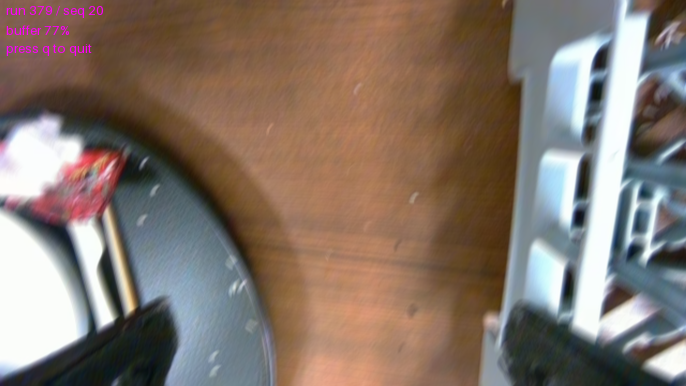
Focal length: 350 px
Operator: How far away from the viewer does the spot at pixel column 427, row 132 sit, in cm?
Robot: 21.8
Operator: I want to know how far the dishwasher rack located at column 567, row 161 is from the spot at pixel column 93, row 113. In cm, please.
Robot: 32.1
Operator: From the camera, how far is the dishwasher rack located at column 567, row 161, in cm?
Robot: 14.6
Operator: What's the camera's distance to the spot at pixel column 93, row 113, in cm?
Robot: 27.3
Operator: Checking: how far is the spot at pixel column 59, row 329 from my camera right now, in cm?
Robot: 30.0
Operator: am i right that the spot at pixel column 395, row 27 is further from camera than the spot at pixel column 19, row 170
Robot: no
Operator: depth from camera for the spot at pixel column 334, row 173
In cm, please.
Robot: 23.6
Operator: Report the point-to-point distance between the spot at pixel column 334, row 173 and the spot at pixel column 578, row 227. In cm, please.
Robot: 14.7
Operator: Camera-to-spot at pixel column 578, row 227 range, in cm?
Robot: 19.2
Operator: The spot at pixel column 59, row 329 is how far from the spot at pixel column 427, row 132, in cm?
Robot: 34.8
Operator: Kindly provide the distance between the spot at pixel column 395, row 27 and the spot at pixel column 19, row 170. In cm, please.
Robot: 28.6
